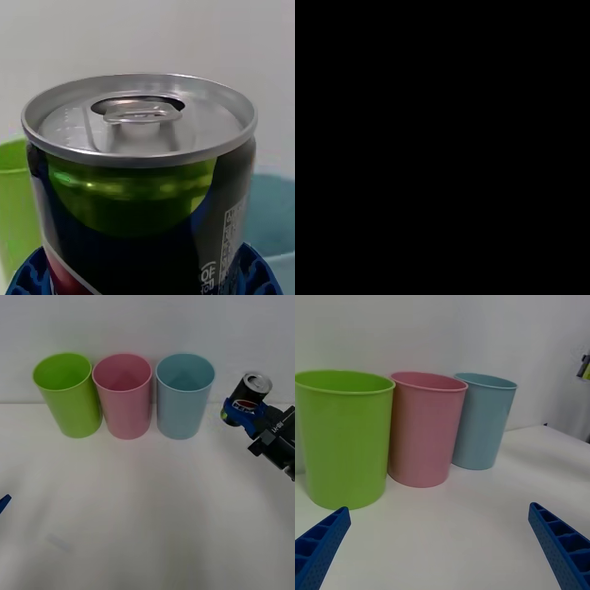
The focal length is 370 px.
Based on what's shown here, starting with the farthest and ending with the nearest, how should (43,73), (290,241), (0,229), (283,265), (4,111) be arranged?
(4,111) > (43,73) > (0,229) > (290,241) > (283,265)

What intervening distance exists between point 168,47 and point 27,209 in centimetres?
28.4

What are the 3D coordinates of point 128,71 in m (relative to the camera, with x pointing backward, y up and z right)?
(-0.500, 0.104, -0.026)

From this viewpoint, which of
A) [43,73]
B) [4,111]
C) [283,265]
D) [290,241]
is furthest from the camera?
[4,111]

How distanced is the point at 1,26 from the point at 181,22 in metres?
0.40

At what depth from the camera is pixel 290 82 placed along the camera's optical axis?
367mm

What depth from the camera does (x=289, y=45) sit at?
356 mm

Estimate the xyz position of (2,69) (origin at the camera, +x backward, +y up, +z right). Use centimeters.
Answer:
(-70.7, 15.2, -28.2)

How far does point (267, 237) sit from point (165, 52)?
241 mm

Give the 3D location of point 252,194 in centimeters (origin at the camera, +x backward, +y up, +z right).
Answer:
(-40.5, -4.9, 11.2)

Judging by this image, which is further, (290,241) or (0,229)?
(0,229)

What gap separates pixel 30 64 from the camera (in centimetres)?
64.2

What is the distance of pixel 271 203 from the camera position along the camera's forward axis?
393mm

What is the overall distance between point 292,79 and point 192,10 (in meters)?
0.14

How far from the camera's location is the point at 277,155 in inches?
15.78

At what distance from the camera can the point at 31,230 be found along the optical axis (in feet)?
1.70

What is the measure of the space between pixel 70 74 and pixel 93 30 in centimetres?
9.0

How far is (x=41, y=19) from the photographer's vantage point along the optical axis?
585 mm

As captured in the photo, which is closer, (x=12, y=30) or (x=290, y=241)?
(x=290, y=241)

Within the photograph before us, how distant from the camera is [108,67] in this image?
52.1cm

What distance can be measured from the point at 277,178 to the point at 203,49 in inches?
6.37

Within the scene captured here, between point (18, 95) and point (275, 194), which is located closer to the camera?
point (275, 194)

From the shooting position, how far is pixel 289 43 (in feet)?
1.17
